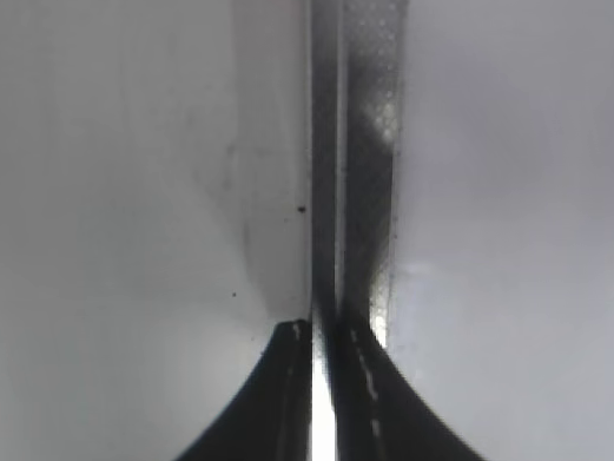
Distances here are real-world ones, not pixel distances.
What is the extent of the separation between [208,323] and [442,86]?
0.08m

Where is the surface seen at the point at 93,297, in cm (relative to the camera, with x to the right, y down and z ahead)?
(-5.0, 1.6, 13.6)

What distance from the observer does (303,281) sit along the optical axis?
0.439ft

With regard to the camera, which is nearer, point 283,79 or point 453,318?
point 283,79

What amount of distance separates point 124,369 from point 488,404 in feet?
0.30

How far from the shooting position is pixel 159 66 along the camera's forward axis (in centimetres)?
11.7

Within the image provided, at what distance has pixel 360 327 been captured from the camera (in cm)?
11.4

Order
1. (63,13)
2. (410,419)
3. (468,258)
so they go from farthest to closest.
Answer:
1. (468,258)
2. (63,13)
3. (410,419)

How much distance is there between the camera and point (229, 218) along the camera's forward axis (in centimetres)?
13.0

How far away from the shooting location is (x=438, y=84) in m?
0.12

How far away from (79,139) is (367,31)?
6.4 centimetres

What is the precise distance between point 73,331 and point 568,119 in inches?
4.81

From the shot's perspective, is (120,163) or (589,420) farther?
(589,420)

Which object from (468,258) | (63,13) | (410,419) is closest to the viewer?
(410,419)

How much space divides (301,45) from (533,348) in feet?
0.30

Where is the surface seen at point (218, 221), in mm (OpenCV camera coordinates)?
(-20, -2, 130)

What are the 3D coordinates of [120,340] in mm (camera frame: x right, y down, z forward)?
(-45, 26, 140)

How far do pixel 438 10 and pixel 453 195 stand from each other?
0.04 m

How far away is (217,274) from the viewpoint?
0.443 ft

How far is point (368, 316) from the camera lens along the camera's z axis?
0.437 feet

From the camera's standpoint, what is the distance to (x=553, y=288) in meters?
0.14

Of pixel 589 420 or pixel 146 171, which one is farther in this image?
pixel 589 420

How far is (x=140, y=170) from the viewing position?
0.12 metres
